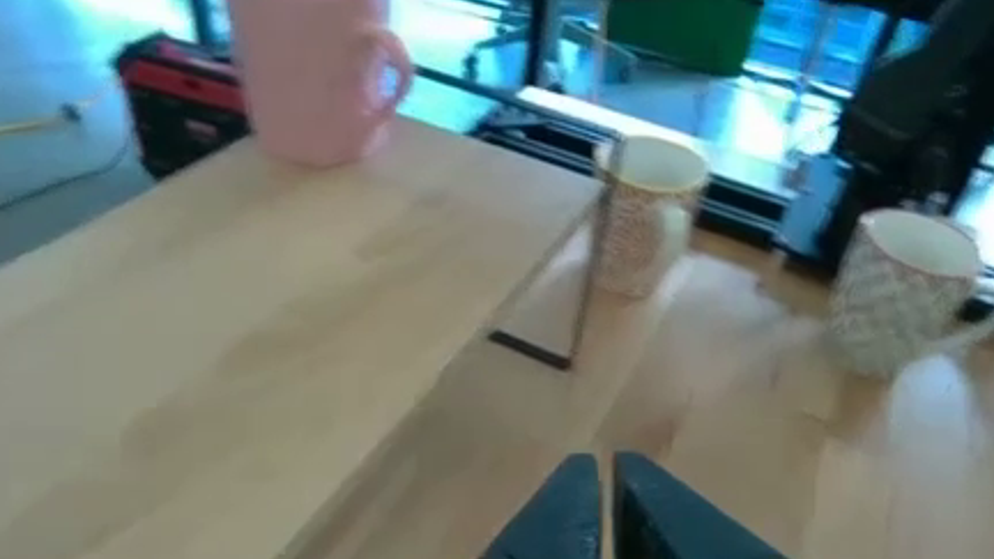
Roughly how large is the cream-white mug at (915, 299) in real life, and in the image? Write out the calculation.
True span ~ 11.1 cm
Edges: (883, 209), (935, 352)
Span in pixels = sqrt((935 - 883)**2 + (352 - 209)**2) = 152 px
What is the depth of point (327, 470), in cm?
26.5
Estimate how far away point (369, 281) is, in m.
0.35
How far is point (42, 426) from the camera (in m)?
0.26
